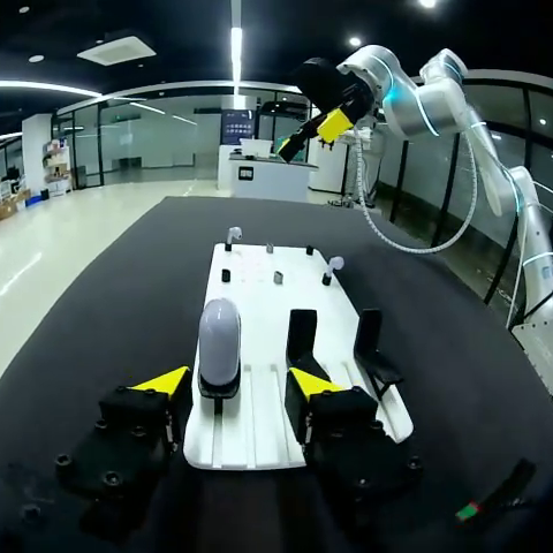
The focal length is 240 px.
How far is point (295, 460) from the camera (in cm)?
11.0
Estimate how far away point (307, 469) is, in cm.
10.7
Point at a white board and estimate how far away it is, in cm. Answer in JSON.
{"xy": [255, 442], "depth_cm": 12.0}
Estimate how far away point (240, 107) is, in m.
3.676
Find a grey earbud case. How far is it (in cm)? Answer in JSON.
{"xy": [218, 343], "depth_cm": 12.8}
